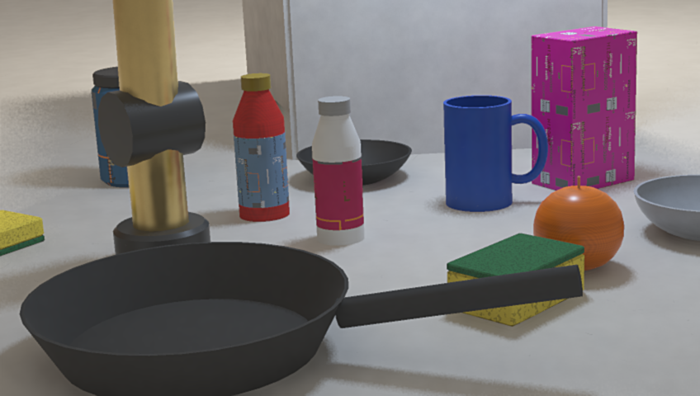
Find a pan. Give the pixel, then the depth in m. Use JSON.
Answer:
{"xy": [230, 312], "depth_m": 0.929}

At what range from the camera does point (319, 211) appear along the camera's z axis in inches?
43.23

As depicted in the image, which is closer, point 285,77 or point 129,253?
point 129,253

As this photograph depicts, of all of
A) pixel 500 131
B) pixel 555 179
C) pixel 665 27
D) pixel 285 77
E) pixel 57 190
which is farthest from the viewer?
pixel 665 27

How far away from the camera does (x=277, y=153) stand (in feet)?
3.854

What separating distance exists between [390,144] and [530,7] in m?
0.239

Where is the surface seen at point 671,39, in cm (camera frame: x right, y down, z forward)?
(63.0, -31.1, 228.0)

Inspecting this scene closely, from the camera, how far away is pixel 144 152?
1.018 metres

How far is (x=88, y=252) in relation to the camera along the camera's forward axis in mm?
1111

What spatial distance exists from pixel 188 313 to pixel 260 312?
0.191 ft

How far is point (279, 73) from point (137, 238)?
76.5 centimetres

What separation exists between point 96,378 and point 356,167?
0.385 m

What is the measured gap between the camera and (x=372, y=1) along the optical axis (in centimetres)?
139.0

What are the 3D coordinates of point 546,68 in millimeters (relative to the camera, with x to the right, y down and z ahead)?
(206, -136, 1227)

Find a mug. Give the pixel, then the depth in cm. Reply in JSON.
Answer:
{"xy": [484, 152], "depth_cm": 116.8}

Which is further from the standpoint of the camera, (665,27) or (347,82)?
(665,27)

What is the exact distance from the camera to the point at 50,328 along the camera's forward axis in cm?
86.4

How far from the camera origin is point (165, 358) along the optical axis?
0.747m

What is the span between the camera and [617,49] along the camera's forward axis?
1.222 meters
